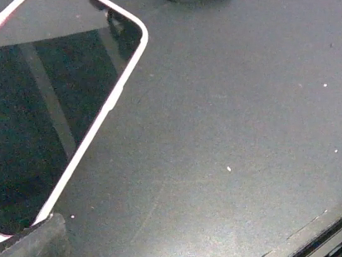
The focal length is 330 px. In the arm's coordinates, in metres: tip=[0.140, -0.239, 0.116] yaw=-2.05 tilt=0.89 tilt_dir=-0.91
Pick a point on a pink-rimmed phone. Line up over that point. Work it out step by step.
Pink-rimmed phone: pixel (25, 106)
Spot straight below the gripper: (131, 238)
Error right in the image ≈ -0.066 m
Error up in the image ≈ 0.066 m
Image right, in the arm's axes = (cos(yaw), sin(yaw)) = (cos(-2.05), sin(-2.05)) = (-0.461, -0.887)
Image up, in the arm's axes = (-sin(yaw), cos(yaw)) = (0.887, -0.461)
Move = error right * image right + error up * image up = -0.066 * (-0.461, -0.887) + 0.066 * (0.887, -0.461) = (0.089, 0.028) m
Goal = tip + move = (0.140, -0.239) + (0.089, 0.028) = (0.229, -0.211) m
Distance to move = sqrt(0.089^2 + 0.028^2) = 0.093 m
Lined up before moving (within 0.02 m)? 0.093 >= 0.02, so no
